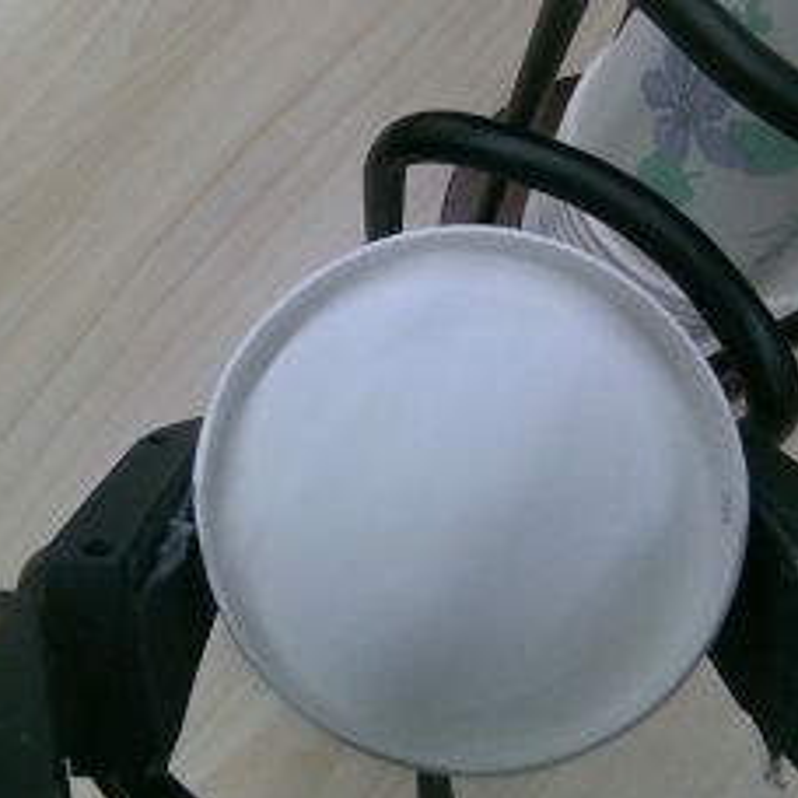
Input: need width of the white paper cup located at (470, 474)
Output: 2.1 inches
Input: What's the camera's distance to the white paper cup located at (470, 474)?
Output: 2.9 inches
